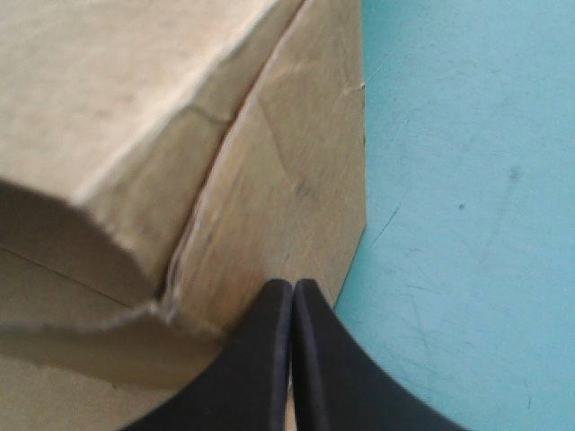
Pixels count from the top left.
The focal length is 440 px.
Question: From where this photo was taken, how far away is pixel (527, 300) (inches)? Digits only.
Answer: 9.2

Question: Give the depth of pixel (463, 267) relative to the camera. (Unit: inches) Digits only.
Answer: 9.6

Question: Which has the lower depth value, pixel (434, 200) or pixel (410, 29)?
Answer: pixel (434, 200)

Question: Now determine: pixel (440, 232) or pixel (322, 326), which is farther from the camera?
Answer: pixel (440, 232)

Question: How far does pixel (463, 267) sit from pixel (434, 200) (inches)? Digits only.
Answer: 1.7

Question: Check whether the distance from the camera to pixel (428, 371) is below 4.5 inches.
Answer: no

